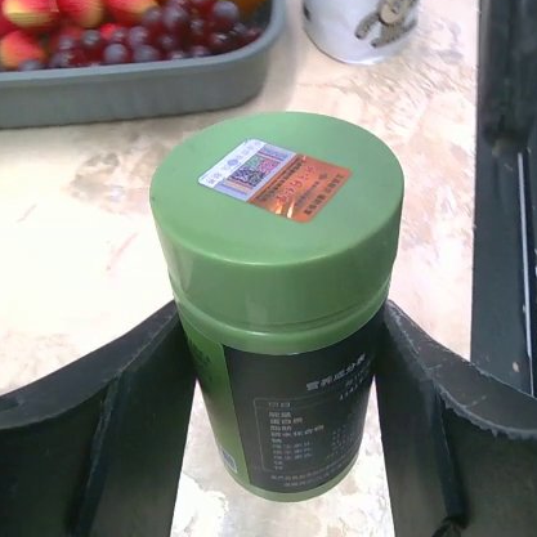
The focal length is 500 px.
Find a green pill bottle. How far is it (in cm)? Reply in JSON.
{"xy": [276, 205], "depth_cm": 9.3}
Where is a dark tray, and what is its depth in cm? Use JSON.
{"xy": [213, 83], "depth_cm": 37.8}
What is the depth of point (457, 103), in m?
0.43
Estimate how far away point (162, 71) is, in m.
0.35
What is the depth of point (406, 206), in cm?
36.4
